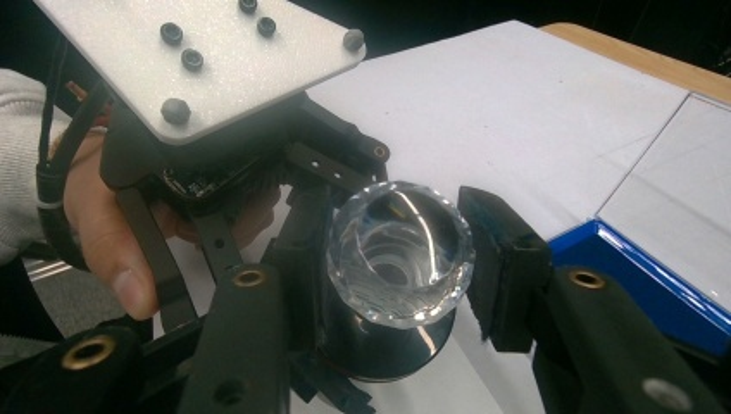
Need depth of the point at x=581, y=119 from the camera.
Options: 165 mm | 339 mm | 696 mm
339 mm
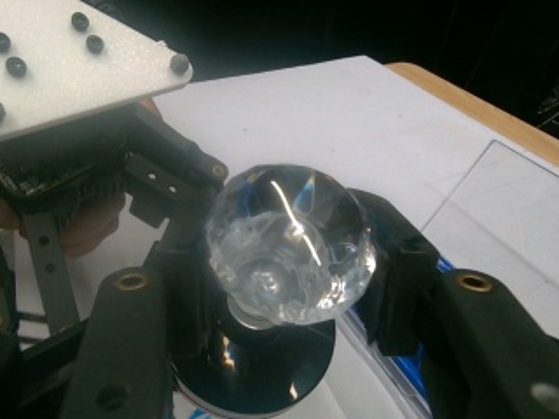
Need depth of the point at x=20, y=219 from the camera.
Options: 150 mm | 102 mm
150 mm
